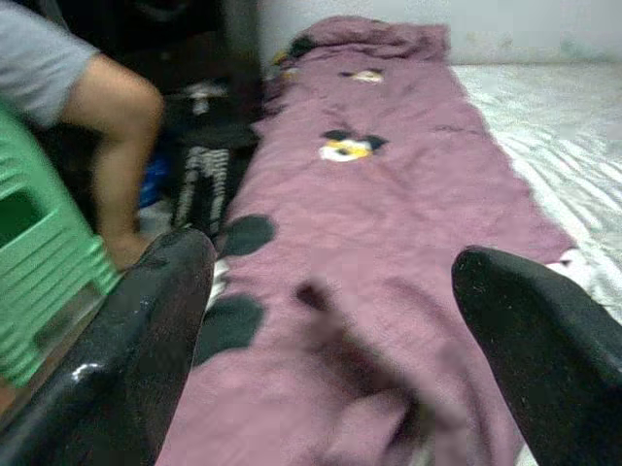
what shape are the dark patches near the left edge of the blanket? they look roundish, like ovals.
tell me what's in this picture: a mauve blanket with cartoon faces is spread out on a pale surface, with part of a person and a green plastic item off to the left and two black gripper fingers up close.
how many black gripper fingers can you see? just two
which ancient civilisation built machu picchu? the inca built it in the 15th century.
What distance separates the maroon blanket @ (389, 215) from the camera? No need to be exact. 20 inches.
